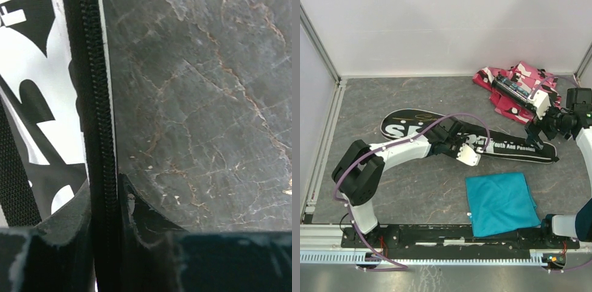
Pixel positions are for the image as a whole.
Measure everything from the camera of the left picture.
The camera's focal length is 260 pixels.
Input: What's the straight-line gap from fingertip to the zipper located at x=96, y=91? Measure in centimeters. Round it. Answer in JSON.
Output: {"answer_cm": 7}
